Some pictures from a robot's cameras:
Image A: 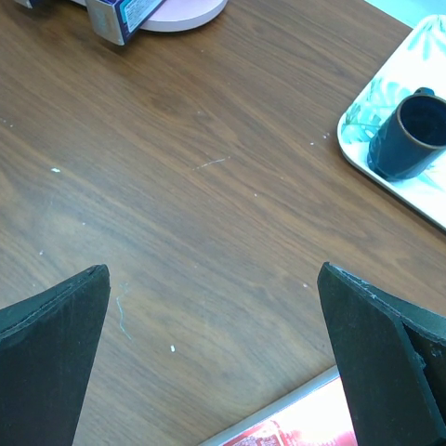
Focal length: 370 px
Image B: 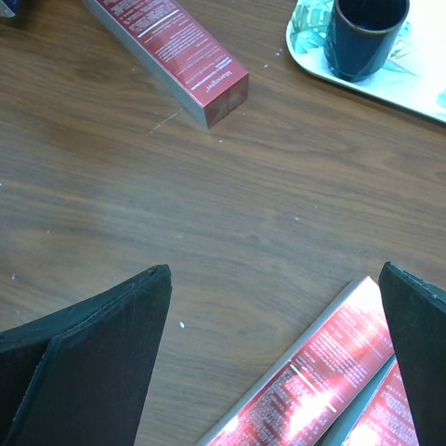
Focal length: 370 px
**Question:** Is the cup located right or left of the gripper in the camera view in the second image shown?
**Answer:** Right.

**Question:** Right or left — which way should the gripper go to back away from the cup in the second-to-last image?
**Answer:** Left.

